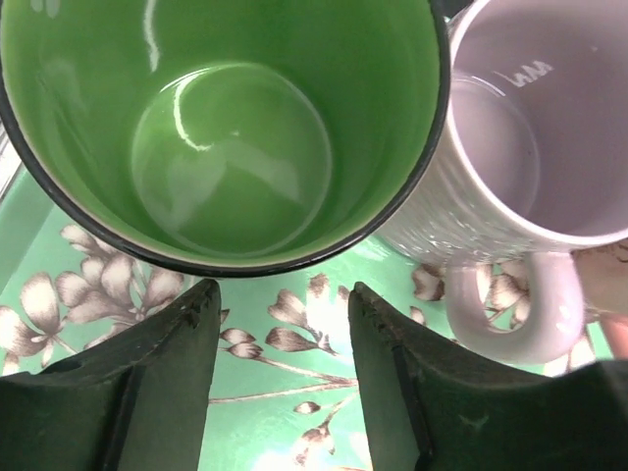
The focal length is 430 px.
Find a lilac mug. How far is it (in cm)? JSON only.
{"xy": [568, 128], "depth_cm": 18.5}
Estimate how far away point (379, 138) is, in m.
0.13
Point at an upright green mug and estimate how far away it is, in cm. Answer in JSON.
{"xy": [215, 128], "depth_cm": 16.0}
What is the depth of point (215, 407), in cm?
19.2
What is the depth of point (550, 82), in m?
0.18
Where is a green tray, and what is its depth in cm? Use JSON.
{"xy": [294, 392], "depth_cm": 19.7}
